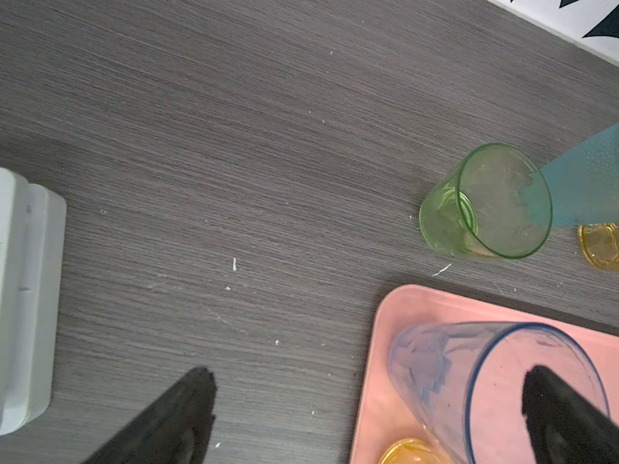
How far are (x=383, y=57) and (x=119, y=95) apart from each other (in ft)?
0.81

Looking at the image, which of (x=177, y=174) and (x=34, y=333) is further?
(x=177, y=174)

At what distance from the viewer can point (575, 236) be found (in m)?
0.33

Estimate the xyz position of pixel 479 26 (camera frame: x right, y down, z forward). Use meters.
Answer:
(0.208, -0.237, 0.351)

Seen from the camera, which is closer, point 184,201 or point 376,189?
point 184,201

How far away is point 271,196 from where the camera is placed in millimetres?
292

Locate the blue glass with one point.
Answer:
[493, 396]

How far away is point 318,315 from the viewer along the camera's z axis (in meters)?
0.28

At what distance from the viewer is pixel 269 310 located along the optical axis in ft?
0.91

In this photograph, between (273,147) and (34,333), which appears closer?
(34,333)

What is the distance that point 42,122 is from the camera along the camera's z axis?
281 mm

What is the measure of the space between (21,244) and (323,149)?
213 mm

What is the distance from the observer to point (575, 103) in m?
0.35

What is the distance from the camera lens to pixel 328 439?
269 millimetres

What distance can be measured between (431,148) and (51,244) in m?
0.32

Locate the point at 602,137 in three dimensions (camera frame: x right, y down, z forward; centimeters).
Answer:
(24.4, -7.3, 22.7)

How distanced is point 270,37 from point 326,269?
0.22 meters

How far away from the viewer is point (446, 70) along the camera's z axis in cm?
33.5
